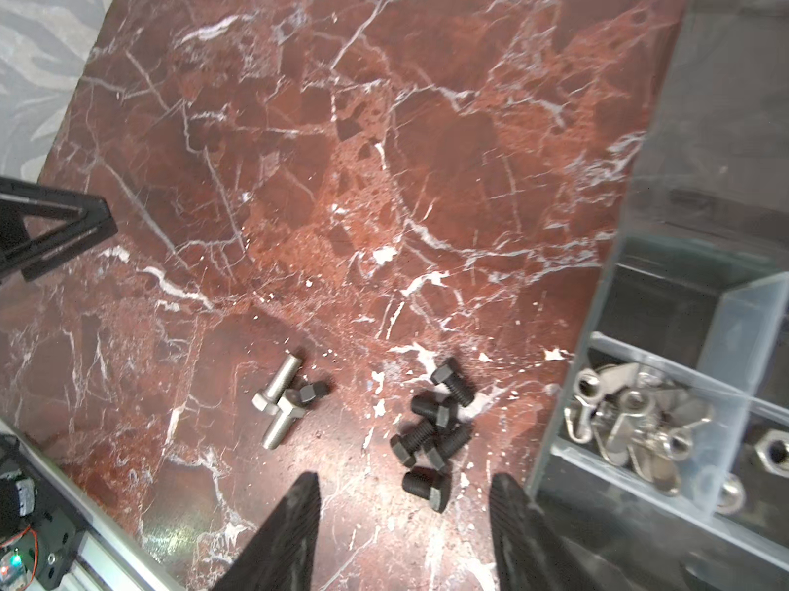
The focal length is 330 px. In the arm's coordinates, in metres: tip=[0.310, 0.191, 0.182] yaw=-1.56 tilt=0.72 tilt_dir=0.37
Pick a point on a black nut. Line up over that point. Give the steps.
Black nut: pixel (312, 392)
Going straight down, the gripper lands at: (471, 413)
Error right in the image: about -0.127 m
Error up in the image: about 0.012 m
Image right, in the arm's axes = (cos(yaw), sin(yaw)) = (cos(-1.56), sin(-1.56)) = (0.011, -1.000)
Image up, in the arm's axes = (-sin(yaw), cos(yaw)) = (1.000, 0.011)
Move = error right * image right + error up * image up = -0.127 * (0.011, -1.000) + 0.012 * (1.000, 0.011) = (0.011, 0.127) m
New position = tip + move = (0.310, 0.191) + (0.011, 0.127) = (0.321, 0.318) m
Distance to move = sqrt(0.011^2 + 0.127^2) = 0.127 m
Lined up before the move (within 0.02 m)? 0.127 >= 0.02, so no
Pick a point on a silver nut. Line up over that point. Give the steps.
Silver nut: pixel (781, 453)
Going straight down, the gripper lands at: (471, 413)
Error right in the image: about 0.180 m
Error up in the image: about -0.014 m
Image right, in the arm's axes = (cos(yaw), sin(yaw)) = (cos(-1.56), sin(-1.56)) = (0.011, -1.000)
Image up, in the arm's axes = (-sin(yaw), cos(yaw)) = (1.000, 0.011)
Move = error right * image right + error up * image up = 0.180 * (0.011, -1.000) + (-0.014) * (1.000, 0.011) = (-0.012, -0.180) m
New position = tip + move = (0.310, 0.191) + (-0.012, -0.180) = (0.298, 0.011) m
Distance to move = sqrt((-0.012)^2 + (-0.180)^2) = 0.180 m
Lined up before the move (within 0.02 m)? 0.180 >= 0.02, so no
